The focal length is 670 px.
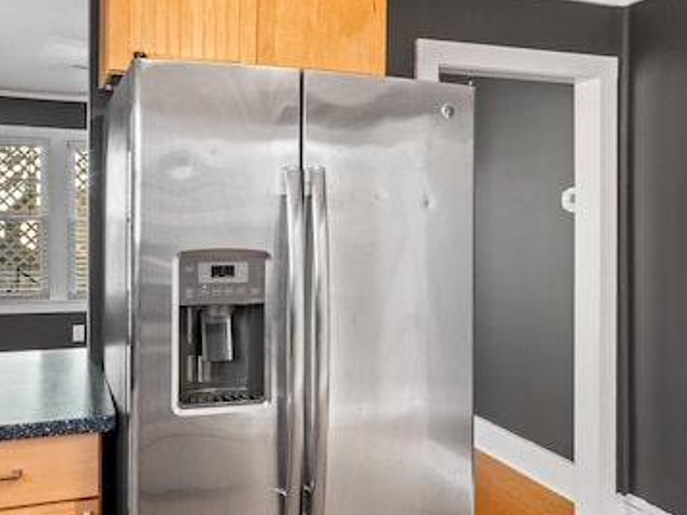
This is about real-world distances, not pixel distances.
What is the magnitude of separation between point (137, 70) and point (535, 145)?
2640 mm

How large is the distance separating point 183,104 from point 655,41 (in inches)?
86.4

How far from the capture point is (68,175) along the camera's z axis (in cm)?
517

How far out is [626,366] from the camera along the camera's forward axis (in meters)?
3.05

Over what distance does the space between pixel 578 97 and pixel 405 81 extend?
1.58 m

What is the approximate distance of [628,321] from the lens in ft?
9.97

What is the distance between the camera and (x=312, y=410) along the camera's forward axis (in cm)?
163

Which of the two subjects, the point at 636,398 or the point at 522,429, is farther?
the point at 522,429

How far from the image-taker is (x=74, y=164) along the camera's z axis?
17.0 ft

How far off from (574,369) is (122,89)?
2.50 meters

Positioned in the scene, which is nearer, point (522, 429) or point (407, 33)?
point (407, 33)

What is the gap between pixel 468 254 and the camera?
6.01 ft

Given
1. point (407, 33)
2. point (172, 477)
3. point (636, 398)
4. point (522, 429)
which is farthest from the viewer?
point (522, 429)

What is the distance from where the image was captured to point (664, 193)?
2.85 meters

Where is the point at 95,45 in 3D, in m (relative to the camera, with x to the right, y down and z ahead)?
(-0.82, -0.70, 2.10)

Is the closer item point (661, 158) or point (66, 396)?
point (66, 396)

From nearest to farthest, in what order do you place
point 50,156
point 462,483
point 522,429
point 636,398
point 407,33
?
1. point 462,483
2. point 407,33
3. point 636,398
4. point 522,429
5. point 50,156

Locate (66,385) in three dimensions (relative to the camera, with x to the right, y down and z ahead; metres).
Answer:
(-0.80, 0.37, 1.88)

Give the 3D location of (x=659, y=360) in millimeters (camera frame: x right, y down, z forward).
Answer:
(1286, 417, 2927)

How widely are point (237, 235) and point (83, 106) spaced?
4239mm

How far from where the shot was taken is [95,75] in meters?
2.13

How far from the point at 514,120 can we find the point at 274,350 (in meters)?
2.62

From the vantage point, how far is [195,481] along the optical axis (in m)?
1.57
